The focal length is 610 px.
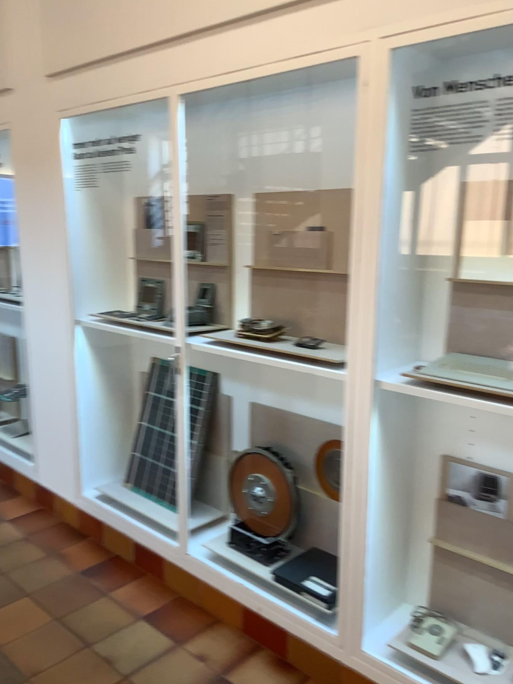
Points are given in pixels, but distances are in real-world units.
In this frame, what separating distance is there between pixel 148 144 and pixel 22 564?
2183 millimetres

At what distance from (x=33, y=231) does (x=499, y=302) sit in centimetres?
242

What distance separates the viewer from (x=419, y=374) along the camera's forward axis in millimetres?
1906

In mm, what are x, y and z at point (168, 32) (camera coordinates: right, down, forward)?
(-333, -1175, 2320)

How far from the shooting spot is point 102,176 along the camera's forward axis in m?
3.21

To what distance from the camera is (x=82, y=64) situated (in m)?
2.73

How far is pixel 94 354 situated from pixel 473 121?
2.22m

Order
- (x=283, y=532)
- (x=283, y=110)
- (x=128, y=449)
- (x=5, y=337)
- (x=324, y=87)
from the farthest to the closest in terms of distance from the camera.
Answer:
1. (x=5, y=337)
2. (x=128, y=449)
3. (x=283, y=532)
4. (x=283, y=110)
5. (x=324, y=87)

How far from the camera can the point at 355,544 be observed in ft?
6.82

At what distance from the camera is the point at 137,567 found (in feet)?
9.55

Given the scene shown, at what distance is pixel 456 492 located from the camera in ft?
7.11

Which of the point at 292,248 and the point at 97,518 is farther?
the point at 97,518

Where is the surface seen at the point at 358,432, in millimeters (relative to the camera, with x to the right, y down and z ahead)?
(334, 295, 1995)

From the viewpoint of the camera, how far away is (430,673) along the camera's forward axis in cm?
200

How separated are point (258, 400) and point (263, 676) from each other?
3.62 ft

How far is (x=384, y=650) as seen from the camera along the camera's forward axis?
214cm

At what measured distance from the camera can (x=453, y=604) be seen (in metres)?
2.23

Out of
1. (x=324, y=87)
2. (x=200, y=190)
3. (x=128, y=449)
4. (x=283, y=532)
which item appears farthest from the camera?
(x=128, y=449)

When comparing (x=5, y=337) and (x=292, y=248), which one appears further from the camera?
(x=5, y=337)

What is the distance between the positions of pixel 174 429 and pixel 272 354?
62 cm

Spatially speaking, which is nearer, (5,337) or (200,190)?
(200,190)

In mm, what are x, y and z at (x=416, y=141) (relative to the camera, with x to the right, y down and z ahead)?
(547, -685, 2094)

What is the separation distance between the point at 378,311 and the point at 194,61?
1184 millimetres
